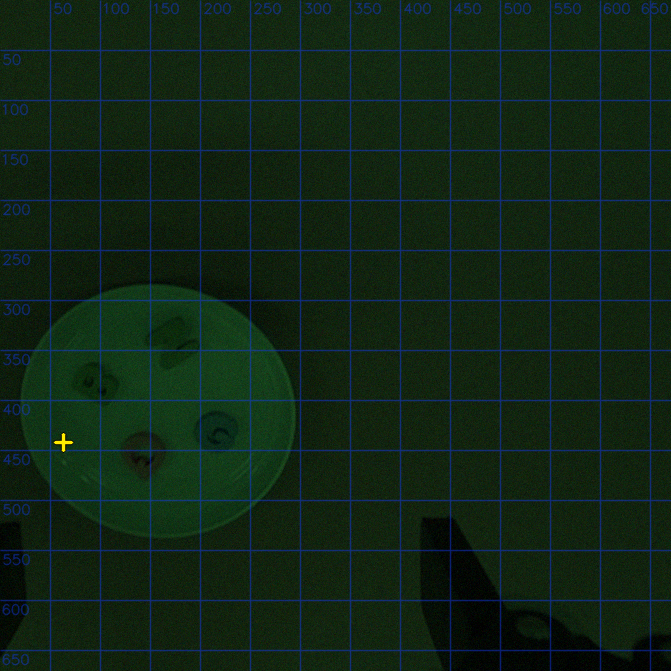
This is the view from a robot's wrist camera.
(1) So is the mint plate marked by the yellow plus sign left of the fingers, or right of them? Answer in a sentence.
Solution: Relative to the gripper, the mint plate marked by the yellow plus sign is on the left.
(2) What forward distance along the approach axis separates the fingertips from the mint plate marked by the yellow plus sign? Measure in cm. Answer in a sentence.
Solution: The approach depth from the fingertips to the mint plate marked by the yellow plus sign is about 33.1 centimetres.
